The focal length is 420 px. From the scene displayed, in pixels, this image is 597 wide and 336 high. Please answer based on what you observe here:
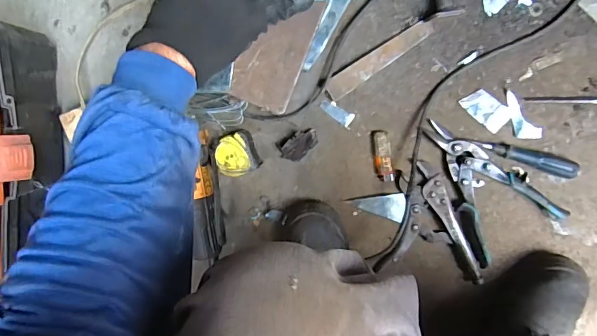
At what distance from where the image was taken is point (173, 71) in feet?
1.07

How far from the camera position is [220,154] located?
65.3cm

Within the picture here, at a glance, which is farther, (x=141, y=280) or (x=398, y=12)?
(x=398, y=12)

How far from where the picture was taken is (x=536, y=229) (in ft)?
2.15

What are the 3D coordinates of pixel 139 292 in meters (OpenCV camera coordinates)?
(-0.117, 0.091, 0.312)

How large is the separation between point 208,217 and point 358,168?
9.78 inches

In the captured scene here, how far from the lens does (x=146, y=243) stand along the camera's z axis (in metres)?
0.32

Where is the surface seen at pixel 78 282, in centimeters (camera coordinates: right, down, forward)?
(-15.0, 7.8, 28.8)

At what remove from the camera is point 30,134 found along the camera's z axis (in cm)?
60.4

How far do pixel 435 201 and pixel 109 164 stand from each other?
490 millimetres

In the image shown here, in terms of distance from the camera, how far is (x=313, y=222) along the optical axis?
0.63 metres

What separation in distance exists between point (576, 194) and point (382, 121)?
314 millimetres

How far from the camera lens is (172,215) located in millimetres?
355

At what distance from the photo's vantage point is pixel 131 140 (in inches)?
12.45

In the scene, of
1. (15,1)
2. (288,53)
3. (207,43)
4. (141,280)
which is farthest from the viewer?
(15,1)

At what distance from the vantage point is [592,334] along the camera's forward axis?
67.4 cm

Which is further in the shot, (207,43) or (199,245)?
(199,245)

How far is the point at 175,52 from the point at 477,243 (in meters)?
0.54

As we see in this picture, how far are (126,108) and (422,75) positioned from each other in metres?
0.46

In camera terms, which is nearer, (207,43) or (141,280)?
(141,280)

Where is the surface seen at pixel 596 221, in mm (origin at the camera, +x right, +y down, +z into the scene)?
(459, 83, 654)

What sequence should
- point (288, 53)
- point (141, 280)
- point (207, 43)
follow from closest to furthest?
point (141, 280)
point (207, 43)
point (288, 53)

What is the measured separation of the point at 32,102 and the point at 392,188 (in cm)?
55.3
